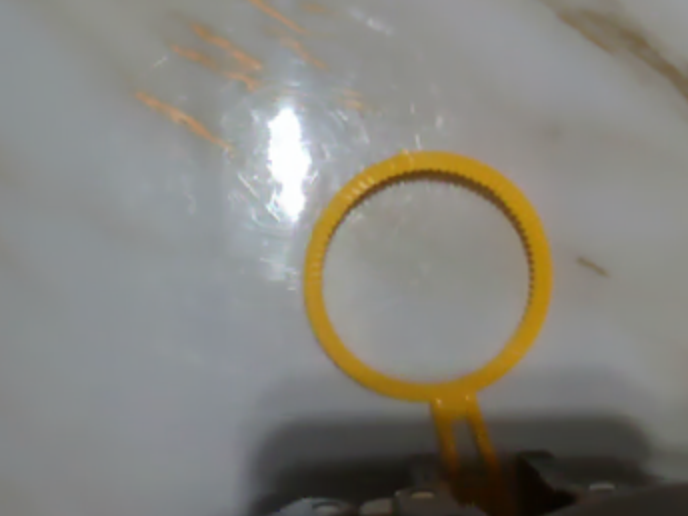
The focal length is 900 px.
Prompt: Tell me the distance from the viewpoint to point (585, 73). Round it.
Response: around 22 centimeters

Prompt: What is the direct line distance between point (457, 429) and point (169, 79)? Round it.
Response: around 11 centimeters

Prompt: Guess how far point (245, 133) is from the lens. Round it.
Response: around 22 centimeters

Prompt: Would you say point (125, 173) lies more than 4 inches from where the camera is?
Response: yes

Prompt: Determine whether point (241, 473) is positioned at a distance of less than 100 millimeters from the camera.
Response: no

